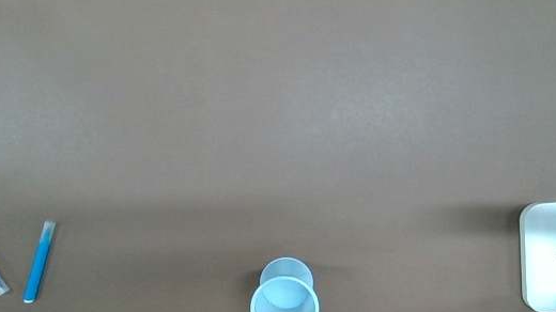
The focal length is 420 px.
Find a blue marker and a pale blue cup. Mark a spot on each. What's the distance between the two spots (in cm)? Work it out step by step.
Blue marker: pixel (41, 260), depth ≈ 63.1 cm
Pale blue cup: pixel (287, 298), depth ≈ 62.1 cm
Difference in the image plane ≈ 38.2 cm
Depth difference = 63.1 − 62.1 = 1.0 cm
Distance = √(difference in the image plane² + depth difference²) = √(38.2² + 1.0²) = 38.2 cm
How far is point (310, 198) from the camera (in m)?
0.629
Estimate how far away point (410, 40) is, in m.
0.607
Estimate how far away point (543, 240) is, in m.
0.612
